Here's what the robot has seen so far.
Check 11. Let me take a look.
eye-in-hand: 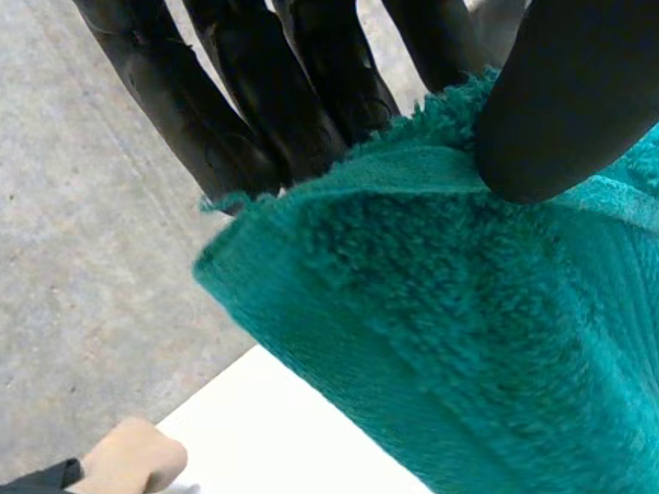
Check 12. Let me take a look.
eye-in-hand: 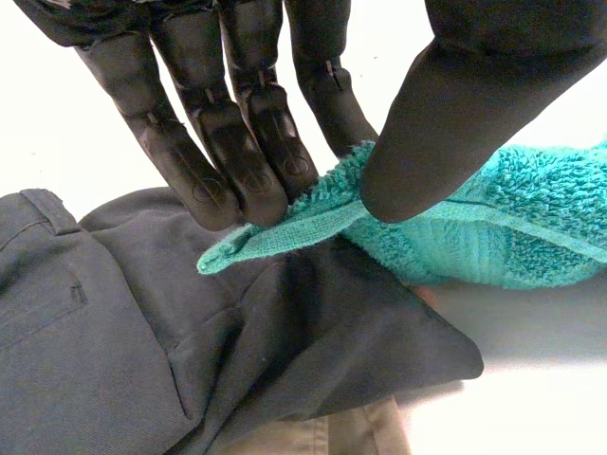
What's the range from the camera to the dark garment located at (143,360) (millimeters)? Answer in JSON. {"estimate_mm": 164}
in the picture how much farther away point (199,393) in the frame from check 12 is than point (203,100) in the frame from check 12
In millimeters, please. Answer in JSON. {"estimate_mm": 34}
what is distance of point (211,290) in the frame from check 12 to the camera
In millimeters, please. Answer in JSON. {"estimate_mm": 198}
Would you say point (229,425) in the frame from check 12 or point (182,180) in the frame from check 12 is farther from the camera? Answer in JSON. {"estimate": "point (229,425) in the frame from check 12"}
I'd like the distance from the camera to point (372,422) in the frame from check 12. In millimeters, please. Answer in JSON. {"estimate_mm": 180}
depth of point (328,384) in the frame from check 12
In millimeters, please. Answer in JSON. {"estimate_mm": 162}
